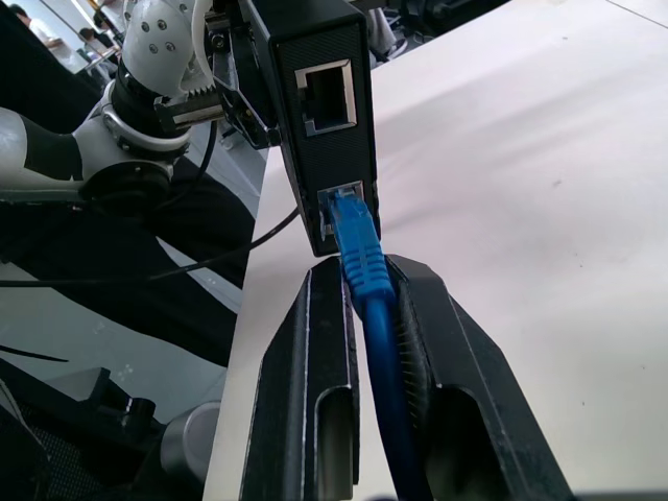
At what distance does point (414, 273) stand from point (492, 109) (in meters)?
0.30

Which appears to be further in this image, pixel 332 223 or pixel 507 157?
pixel 507 157

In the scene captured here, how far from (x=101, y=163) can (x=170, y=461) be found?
10.81 inches

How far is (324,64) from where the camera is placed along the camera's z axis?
0.09 m

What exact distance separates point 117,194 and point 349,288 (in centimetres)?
26.0

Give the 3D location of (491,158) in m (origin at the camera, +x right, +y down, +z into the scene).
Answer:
(0.117, -0.066, 0.295)

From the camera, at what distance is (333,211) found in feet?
0.34

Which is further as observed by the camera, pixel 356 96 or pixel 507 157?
pixel 507 157

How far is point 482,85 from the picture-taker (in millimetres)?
368

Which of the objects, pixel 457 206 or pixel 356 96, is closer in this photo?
pixel 356 96

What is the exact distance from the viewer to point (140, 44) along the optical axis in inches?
8.79

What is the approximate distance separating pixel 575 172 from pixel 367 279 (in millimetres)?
226

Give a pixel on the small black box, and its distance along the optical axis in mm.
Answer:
[318,115], 100 mm

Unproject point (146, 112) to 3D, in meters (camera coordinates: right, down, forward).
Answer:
(-0.114, -0.087, 0.257)

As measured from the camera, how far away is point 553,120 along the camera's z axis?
289 mm

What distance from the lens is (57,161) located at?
272 mm

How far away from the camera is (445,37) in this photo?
480 millimetres

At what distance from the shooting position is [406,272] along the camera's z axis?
0.08 metres

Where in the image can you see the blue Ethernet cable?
(365,282)
